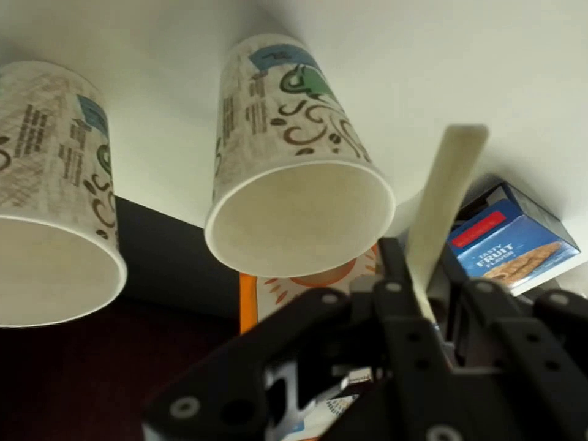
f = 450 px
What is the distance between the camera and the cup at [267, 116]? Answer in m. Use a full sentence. Seen from the camera, the cup at [267, 116] lies at a depth of 0.201 m.
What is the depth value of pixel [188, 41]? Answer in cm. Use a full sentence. The distance between the lens and pixel [188, 41] is 24.4 cm.
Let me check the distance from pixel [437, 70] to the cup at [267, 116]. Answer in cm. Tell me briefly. Straight-line distance, pixel [437, 70] to the cup at [267, 116]: 14.4 cm.
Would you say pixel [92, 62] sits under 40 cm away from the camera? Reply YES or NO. YES
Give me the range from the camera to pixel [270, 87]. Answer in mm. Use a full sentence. From the lens, pixel [270, 87] is about 215 mm away.
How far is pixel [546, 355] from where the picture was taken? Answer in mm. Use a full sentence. From where the picture was taken, pixel [546, 355] is about 88 mm away.
